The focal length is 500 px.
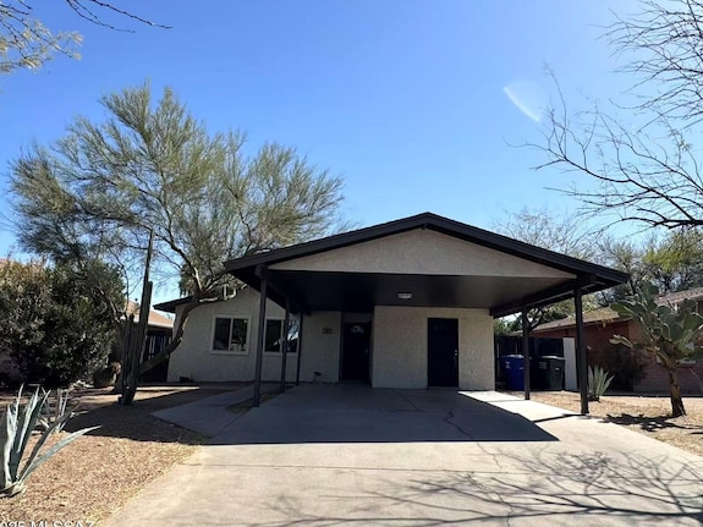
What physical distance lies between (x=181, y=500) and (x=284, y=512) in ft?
3.14

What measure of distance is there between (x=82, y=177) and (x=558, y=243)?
19994 mm

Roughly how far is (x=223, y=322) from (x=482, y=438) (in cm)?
1245

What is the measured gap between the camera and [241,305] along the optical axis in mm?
17640

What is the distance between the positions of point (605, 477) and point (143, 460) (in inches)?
200

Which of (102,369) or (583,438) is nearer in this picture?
(583,438)

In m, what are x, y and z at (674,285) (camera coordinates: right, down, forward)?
(20.86, 1.42, 31.35)

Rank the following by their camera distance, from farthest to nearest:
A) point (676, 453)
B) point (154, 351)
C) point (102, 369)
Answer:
point (154, 351) > point (102, 369) > point (676, 453)

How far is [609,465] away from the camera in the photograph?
5.80 meters

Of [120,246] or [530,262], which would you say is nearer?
[530,262]

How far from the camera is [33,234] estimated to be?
13511 millimetres

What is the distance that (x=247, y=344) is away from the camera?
1767 cm

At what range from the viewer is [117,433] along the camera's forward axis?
7142 mm

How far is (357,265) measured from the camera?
960 cm

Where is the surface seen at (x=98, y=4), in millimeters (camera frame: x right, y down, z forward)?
(-1622, -1664, 3220)

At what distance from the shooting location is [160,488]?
184 inches

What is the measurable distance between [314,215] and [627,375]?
12532mm

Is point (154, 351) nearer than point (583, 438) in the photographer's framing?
No

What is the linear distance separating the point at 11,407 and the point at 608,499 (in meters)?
5.47

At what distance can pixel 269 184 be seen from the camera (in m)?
14.3

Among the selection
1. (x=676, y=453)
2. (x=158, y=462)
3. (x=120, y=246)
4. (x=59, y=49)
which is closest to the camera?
(x=59, y=49)

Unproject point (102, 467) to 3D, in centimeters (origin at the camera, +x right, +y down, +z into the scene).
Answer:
(-259, 212, 524)

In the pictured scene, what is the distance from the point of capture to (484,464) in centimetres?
570
